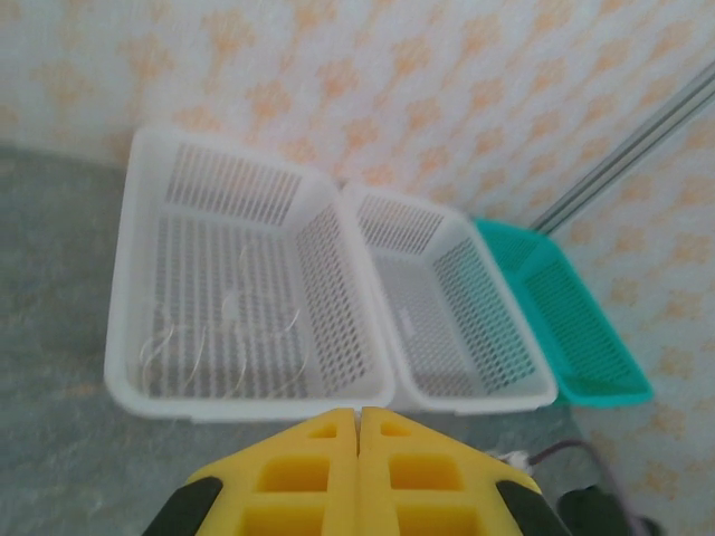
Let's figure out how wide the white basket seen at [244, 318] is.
26.5 centimeters.
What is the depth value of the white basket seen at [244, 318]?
52.1 centimeters.
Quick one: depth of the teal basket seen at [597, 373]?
78.5 centimeters.
